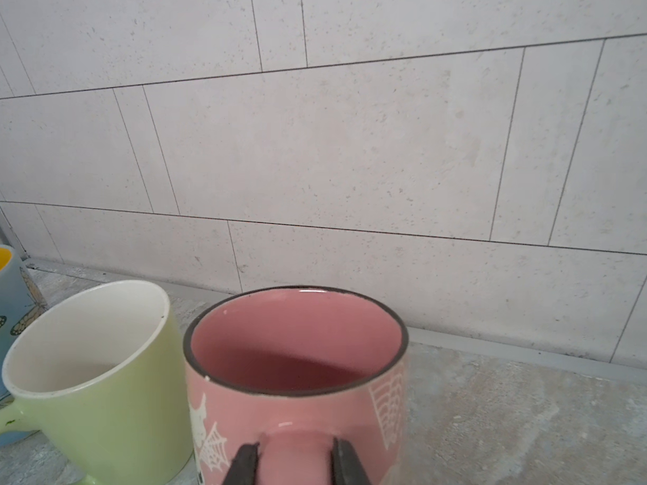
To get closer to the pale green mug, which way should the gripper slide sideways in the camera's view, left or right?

left

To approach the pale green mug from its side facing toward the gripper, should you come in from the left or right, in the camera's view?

right

